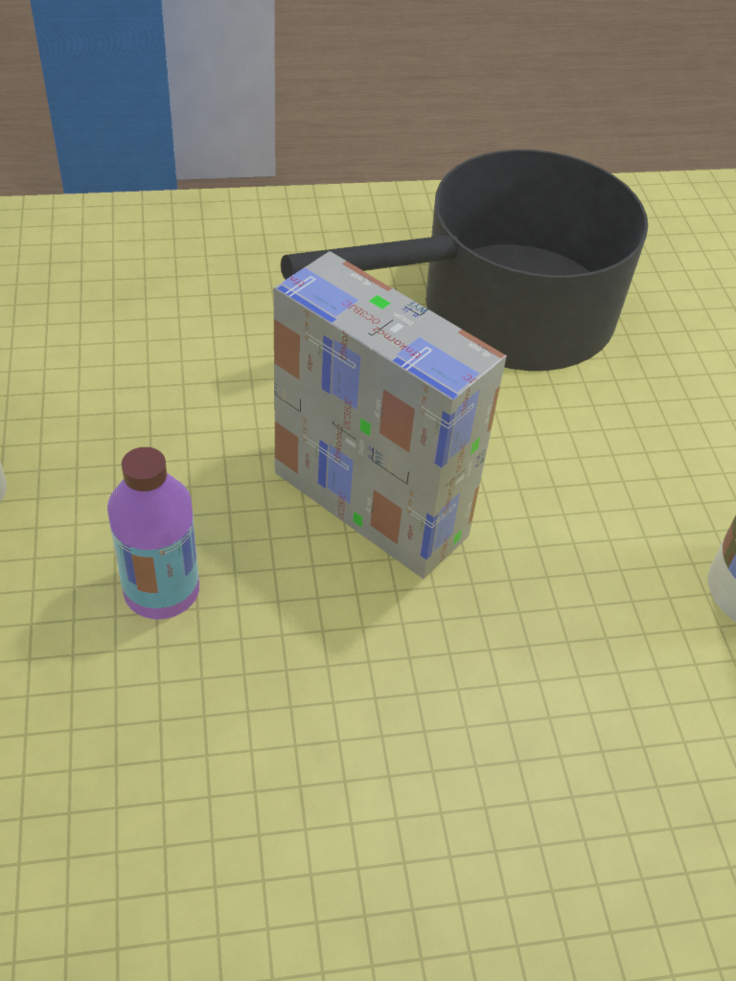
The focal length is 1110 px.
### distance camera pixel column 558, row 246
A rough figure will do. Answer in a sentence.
Measured from the camera, pixel column 558, row 246 is 116 centimeters away.

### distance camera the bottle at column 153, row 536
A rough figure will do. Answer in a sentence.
Measured from the camera, the bottle at column 153, row 536 is 77 centimeters away.

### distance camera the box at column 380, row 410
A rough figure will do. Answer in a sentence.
Measured from the camera, the box at column 380, row 410 is 80 centimeters away.

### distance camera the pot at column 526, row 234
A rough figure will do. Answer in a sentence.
Measured from the camera, the pot at column 526, row 234 is 117 centimeters away.

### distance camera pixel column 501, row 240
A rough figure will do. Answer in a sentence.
Measured from the camera, pixel column 501, row 240 is 117 centimeters away.

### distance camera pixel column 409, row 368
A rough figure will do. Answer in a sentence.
Measured from the camera, pixel column 409, row 368 is 75 centimeters away.

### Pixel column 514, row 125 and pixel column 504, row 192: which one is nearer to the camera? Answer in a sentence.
Comparing pixel column 514, row 125 with pixel column 504, row 192, the nearer to the camera is pixel column 504, row 192.

